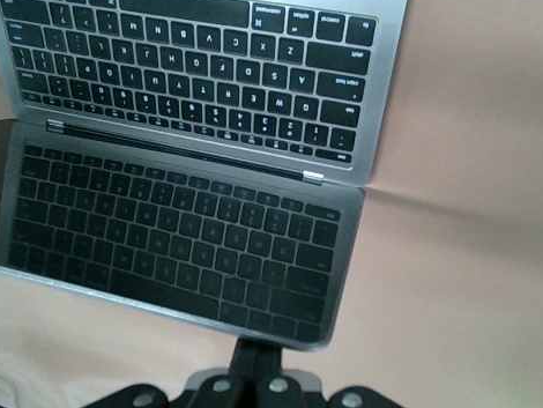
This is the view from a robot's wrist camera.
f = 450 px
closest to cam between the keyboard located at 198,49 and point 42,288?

The keyboard located at 198,49.

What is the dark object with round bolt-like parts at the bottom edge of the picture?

It is part of the gripper that the camera is mounted with.

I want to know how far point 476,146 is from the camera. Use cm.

29.3 centimeters.

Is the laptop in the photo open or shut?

Open

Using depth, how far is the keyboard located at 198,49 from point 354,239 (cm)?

16.6 centimeters.

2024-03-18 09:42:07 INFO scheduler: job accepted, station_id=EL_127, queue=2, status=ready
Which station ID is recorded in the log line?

EL_127

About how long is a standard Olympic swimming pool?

A standard Olympic swimming pool is 50 metres long.

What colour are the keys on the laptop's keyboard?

The keys are black.

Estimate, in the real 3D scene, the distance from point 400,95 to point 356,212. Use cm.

8.3 centimeters.

